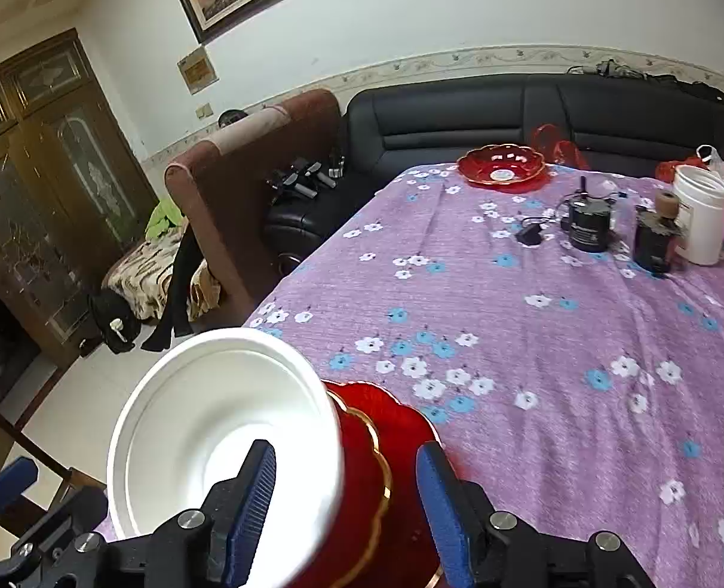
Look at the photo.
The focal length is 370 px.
**For this image, determine the depth of the spot at pixel (56, 228).**
~2.14m

**Distance from camera: which is greater, the spot at pixel (471, 59) or the spot at pixel (35, 424)?**
the spot at pixel (35, 424)

**From the camera, how far is the spot at pixel (142, 255)?**
~2.17m

**How far apart, point to point, are the spot at pixel (471, 59) and the spot at pixel (142, 255)?**
~2.26m

